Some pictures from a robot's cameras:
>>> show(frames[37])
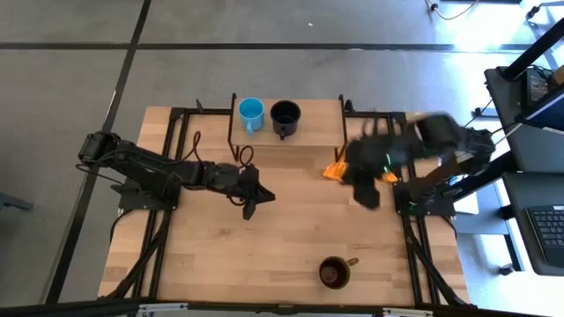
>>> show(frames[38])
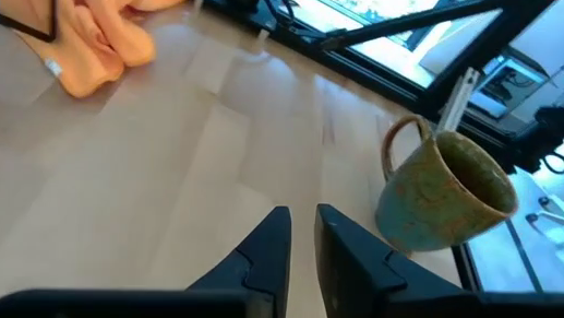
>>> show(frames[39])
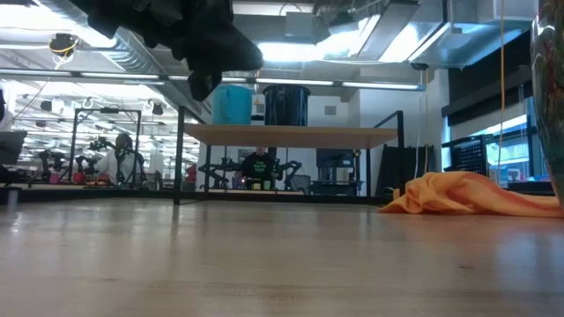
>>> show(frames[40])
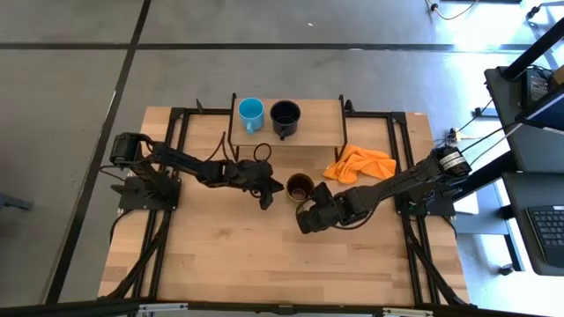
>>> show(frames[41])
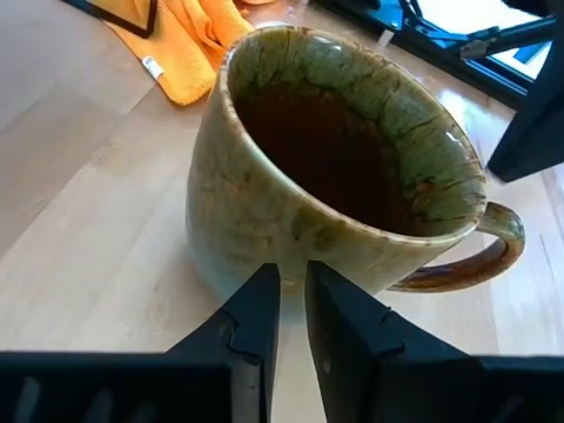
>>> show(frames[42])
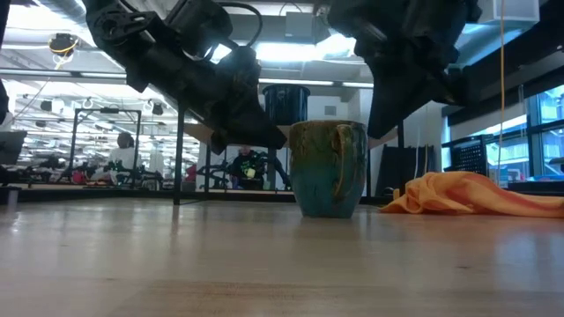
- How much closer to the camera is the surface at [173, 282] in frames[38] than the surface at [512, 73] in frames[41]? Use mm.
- 267 mm.
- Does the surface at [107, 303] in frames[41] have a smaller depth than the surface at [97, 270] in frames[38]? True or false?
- True.
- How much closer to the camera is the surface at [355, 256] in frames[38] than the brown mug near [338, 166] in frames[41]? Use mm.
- 118 mm.
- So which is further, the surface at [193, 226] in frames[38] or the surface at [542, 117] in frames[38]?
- The surface at [542, 117] in frames[38].
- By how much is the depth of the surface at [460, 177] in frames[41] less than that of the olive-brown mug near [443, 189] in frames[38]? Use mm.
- 160 mm.
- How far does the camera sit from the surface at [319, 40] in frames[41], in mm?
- 157 mm.
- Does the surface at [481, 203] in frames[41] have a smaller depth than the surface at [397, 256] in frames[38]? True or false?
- False.
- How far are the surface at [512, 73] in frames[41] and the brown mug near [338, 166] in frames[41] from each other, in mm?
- 459 mm.
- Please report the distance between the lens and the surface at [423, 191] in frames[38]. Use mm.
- 329 mm.
